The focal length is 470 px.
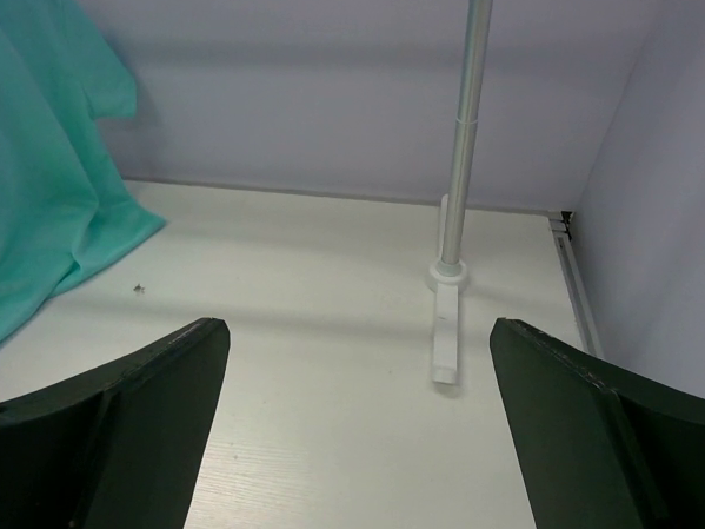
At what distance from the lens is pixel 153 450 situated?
9.9 centimetres

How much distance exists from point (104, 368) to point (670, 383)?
1.866ft

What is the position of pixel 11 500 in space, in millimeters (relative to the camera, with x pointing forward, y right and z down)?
(61, -45, 31)

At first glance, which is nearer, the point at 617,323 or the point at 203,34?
the point at 617,323

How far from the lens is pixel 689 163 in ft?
1.64

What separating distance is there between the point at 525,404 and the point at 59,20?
0.79 meters

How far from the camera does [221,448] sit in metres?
0.50

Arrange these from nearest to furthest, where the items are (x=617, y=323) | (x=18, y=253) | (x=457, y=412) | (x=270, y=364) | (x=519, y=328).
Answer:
(x=519, y=328) → (x=457, y=412) → (x=270, y=364) → (x=617, y=323) → (x=18, y=253)

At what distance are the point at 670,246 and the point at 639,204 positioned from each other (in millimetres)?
97

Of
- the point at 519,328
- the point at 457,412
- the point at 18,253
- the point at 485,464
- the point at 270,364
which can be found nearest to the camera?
the point at 519,328

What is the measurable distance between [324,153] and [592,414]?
2.525 ft

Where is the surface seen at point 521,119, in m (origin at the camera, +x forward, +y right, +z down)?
(0.722, 0.266, -0.227)

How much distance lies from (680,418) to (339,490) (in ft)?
1.50

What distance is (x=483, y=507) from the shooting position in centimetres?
45.6

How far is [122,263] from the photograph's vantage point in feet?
2.31

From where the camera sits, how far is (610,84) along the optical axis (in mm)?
666

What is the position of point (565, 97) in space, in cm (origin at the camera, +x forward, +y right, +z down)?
(68.8, 32.1, -25.1)

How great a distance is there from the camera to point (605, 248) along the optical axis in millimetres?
682

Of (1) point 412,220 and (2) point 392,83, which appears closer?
(2) point 392,83

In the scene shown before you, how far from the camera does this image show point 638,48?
2.065 ft

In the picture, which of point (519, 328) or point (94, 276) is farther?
point (94, 276)

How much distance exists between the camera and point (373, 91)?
0.73 metres

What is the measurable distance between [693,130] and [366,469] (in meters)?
0.51
